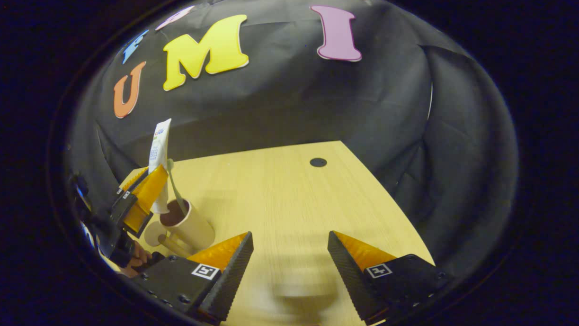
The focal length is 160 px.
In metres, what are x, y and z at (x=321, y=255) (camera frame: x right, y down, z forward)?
(0.053, 0.176, 0.207)

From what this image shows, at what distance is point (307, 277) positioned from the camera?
172 millimetres

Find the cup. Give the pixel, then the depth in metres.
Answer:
(186, 224), 0.181 metres

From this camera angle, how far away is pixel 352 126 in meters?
0.517

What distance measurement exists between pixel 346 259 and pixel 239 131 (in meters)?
0.510

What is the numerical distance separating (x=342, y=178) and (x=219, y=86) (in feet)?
1.596

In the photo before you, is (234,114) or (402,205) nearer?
(234,114)

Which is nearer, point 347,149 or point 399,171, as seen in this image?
point 347,149

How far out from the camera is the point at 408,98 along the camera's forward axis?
39.7cm

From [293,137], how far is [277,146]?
0.071 meters

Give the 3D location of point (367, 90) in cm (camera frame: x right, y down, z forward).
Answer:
(26.6, -28.8, 42.0)

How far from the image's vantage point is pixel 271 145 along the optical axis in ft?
1.825

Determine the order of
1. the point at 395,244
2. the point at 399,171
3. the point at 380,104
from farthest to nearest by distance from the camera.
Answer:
the point at 399,171 → the point at 380,104 → the point at 395,244

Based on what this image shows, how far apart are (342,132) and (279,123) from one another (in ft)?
0.788

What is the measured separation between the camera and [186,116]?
0.426 meters

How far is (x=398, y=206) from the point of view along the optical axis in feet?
0.882

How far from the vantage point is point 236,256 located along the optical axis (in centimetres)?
8.9

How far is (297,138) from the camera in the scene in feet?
1.804
